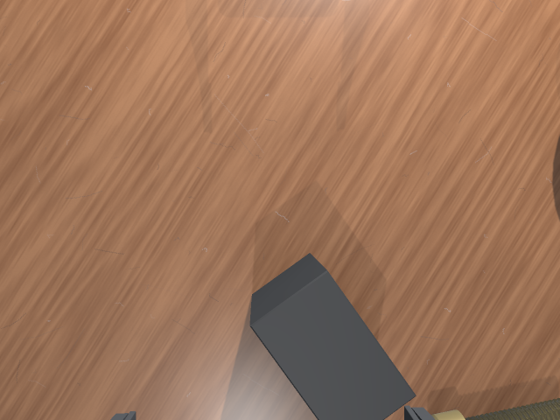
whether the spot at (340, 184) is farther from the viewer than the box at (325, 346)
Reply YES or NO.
YES.
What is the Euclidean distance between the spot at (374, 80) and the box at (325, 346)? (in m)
Approximately 0.180 metres.
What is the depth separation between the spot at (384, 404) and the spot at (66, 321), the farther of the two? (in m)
Approximately 0.068 metres.
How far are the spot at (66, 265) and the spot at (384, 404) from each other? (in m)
Approximately 0.216 metres.
